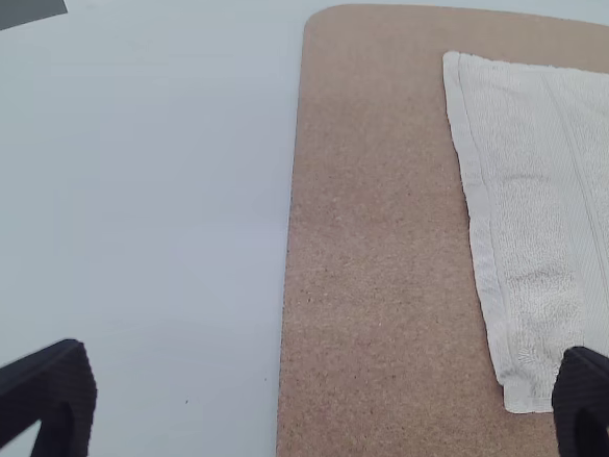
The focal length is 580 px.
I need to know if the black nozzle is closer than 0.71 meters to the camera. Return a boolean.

Not in this picture

What's the z-distance of the point at 319,75 from the camera? Report lengths in m.

0.415

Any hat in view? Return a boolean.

False

Find the towel and give the pixel.

535,221

